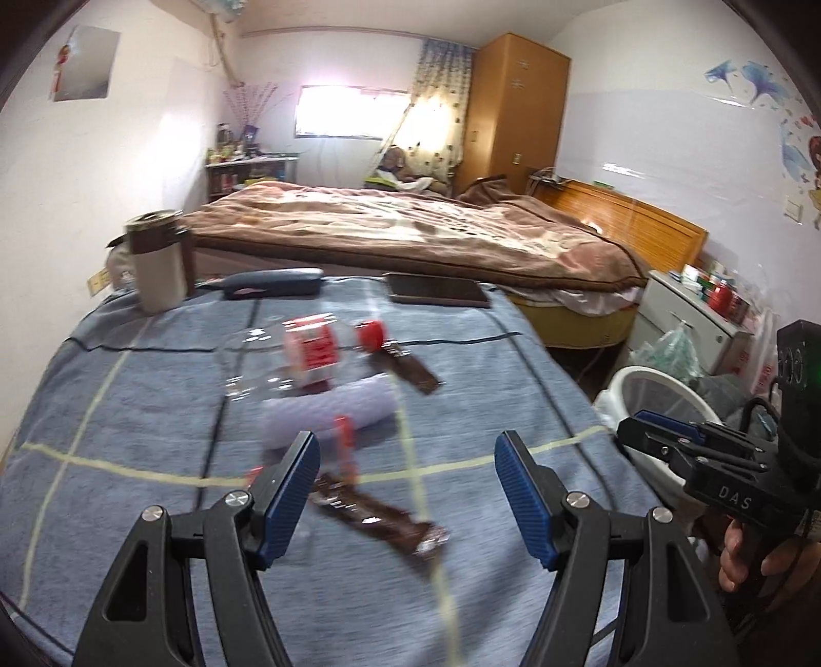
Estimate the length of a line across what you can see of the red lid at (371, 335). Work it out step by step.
Real size ≈ 3.1 cm
Edge pixels: (367, 320), (376, 350)
Apparent size = √((376 − 367)² + (350 − 320)²) = 31 px
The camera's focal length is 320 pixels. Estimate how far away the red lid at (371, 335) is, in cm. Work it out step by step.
Depth = focal length × real size ÷ apparent size = 320 × 3.1 ÷ 31 = 32.0 cm
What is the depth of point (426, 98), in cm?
209.7
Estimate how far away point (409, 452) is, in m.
0.235
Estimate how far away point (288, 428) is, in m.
0.205
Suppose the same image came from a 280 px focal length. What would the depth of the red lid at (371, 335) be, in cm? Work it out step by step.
Depth = focal length × real size ÷ apparent size = 280 × 3.1 ÷ 31 = 28.0 cm
